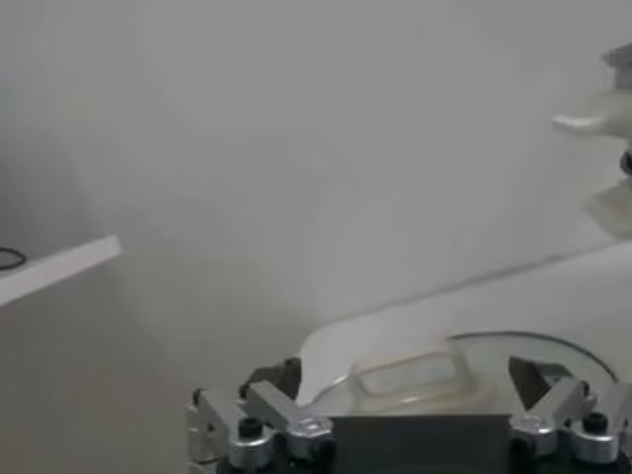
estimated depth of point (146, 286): 77.1 cm
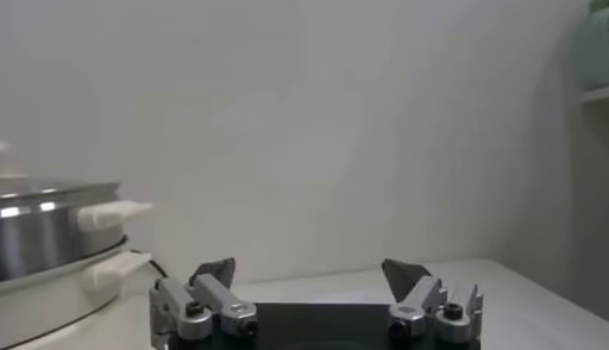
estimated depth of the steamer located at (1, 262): 31.7 cm
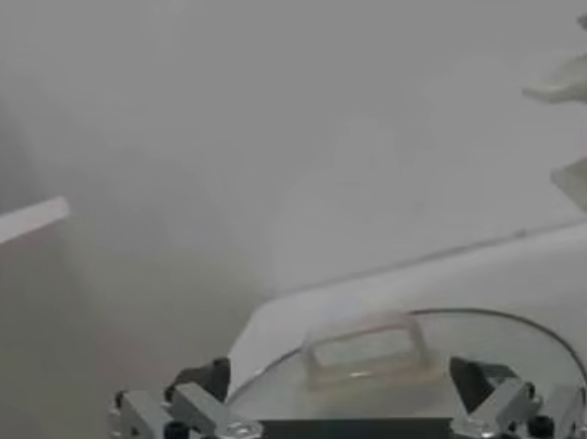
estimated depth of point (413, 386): 38.3 cm
